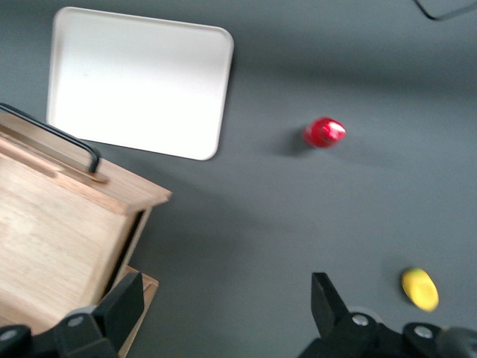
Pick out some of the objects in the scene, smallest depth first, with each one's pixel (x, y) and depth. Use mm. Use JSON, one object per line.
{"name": "red ball", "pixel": [323, 132], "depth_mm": 417}
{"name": "wooden box", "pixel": [68, 232], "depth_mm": 441}
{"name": "yellow oval object", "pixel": [418, 286], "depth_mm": 571}
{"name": "white tray", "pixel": [154, 85], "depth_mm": 598}

